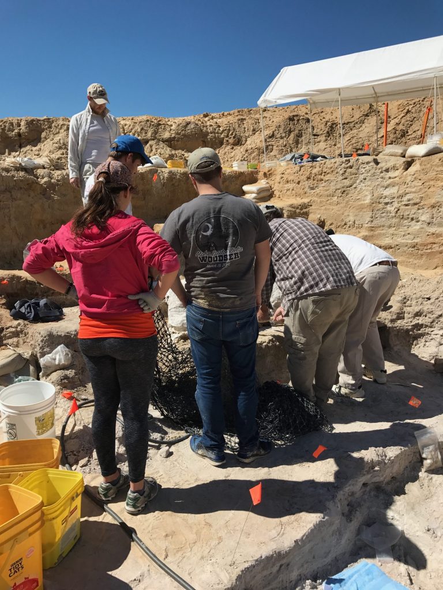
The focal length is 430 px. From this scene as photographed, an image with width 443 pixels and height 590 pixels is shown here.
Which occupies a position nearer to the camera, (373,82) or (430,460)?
(430,460)

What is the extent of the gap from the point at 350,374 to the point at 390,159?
18.5 ft

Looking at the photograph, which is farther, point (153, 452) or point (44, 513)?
point (153, 452)

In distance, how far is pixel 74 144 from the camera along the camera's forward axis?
4266mm

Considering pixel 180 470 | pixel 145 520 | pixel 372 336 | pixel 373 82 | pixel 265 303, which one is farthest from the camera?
pixel 373 82

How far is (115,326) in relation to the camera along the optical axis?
7.30ft

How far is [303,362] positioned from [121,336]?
1696 millimetres

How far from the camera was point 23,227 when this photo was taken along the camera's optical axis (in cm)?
705

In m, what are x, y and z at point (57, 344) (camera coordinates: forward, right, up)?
(4.30, -1.62, -0.49)

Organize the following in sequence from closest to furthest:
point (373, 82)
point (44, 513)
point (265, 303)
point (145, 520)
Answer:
point (44, 513), point (145, 520), point (265, 303), point (373, 82)

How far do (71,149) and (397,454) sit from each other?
3982mm

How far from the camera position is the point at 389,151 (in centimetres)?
835

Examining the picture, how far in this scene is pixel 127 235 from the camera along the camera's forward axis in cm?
217

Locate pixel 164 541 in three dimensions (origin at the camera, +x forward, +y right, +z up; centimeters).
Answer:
(233, -30, -132)

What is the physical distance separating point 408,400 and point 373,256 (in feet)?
4.70

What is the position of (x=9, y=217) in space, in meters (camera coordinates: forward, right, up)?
(6.88, -3.36, 1.23)

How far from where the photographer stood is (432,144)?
7.79m

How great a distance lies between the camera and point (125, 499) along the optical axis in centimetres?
261

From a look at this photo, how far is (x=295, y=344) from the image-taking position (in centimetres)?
339

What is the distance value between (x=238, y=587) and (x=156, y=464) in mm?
1052

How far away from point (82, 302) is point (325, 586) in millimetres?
2143

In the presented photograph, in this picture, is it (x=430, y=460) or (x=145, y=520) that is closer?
(x=145, y=520)

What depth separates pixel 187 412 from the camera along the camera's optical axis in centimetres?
354
